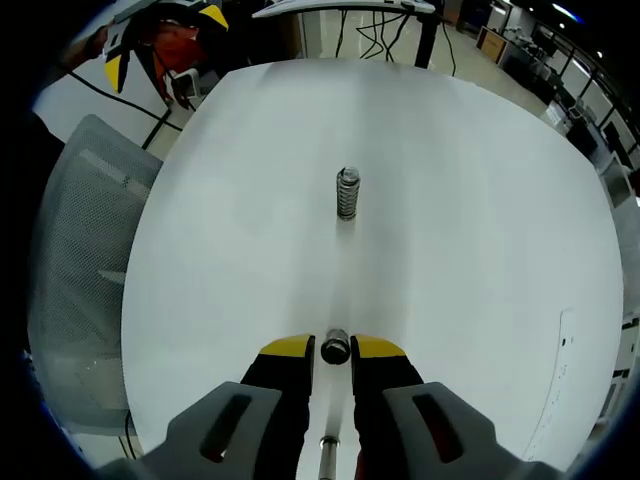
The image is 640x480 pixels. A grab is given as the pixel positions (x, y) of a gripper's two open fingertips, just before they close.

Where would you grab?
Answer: [[329, 191], [365, 205]]

